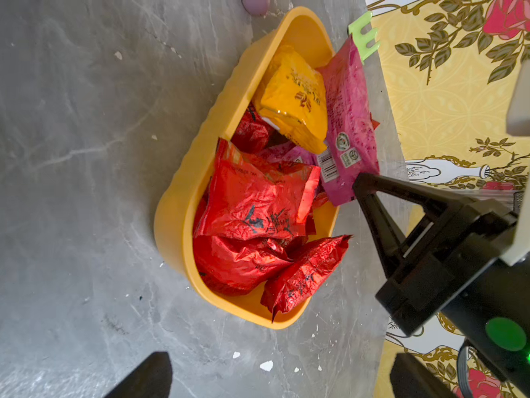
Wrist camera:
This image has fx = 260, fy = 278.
* **end effector tip to the red tea bag near <317, 260> distance:** 5.0 in.
